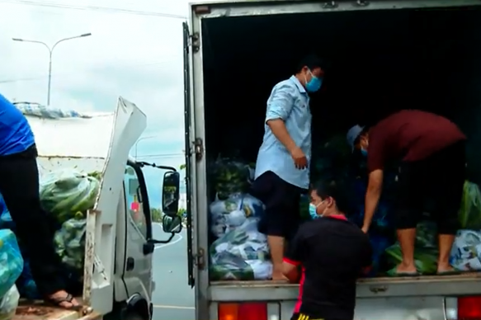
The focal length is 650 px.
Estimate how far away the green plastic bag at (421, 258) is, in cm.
410.9
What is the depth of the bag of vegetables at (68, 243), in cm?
399.8
